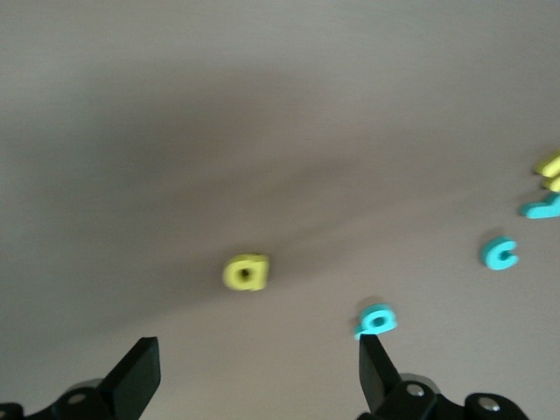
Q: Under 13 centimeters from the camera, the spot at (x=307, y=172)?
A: no
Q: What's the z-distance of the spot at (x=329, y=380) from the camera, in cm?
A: 29.5 centimeters
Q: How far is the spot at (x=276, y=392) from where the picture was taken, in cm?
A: 29.4 centimeters
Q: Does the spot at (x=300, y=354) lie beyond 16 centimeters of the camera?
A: yes
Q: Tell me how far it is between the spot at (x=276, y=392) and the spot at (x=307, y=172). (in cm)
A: 20.2 centimeters
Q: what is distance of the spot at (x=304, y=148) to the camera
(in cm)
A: 19.8 centimeters
